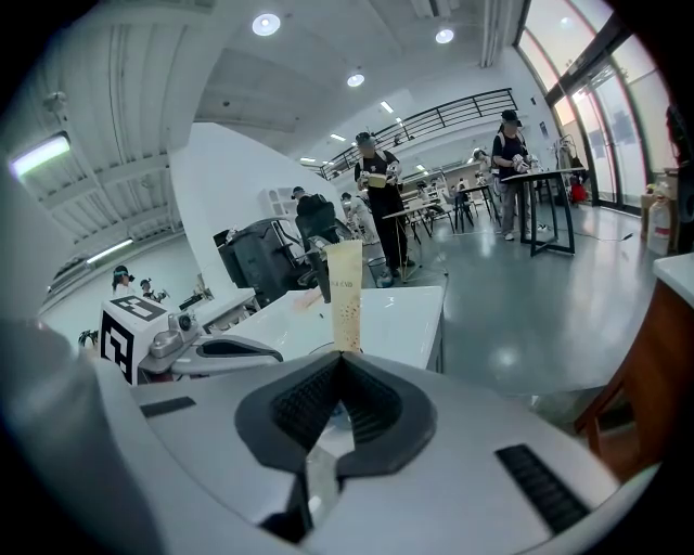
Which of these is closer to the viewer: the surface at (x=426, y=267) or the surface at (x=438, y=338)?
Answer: the surface at (x=438, y=338)
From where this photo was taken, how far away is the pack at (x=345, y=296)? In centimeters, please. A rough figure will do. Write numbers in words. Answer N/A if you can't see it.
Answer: fifteen centimetres
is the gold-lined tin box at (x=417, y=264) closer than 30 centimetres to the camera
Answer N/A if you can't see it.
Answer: N/A
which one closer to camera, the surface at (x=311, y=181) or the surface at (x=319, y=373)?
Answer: the surface at (x=319, y=373)
